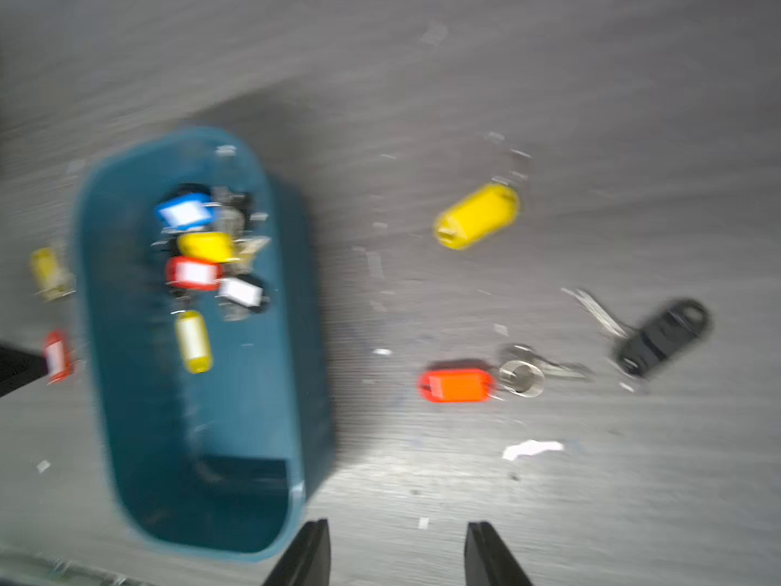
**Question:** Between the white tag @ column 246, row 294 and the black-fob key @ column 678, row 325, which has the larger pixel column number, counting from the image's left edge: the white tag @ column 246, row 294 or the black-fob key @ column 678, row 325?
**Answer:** the black-fob key

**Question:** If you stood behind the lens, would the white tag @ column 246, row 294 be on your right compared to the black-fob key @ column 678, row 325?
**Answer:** no

